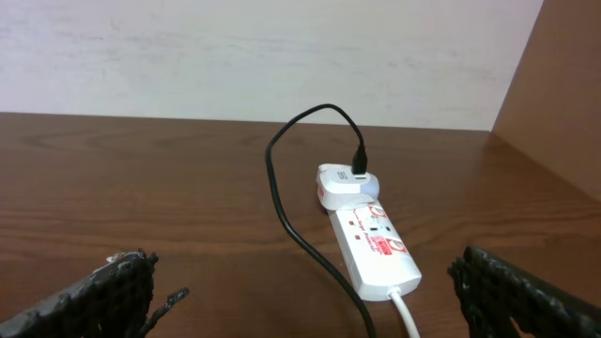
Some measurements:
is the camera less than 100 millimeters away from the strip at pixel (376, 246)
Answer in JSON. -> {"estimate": false}
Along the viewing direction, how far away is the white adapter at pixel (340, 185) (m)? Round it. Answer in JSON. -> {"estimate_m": 0.35}
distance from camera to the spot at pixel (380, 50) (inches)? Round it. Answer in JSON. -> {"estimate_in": 23}
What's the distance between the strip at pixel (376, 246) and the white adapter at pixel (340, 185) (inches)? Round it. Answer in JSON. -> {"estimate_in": 3}
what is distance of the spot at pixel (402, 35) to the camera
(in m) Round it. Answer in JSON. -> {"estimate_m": 0.57}
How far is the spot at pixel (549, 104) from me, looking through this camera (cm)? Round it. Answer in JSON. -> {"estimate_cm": 56}
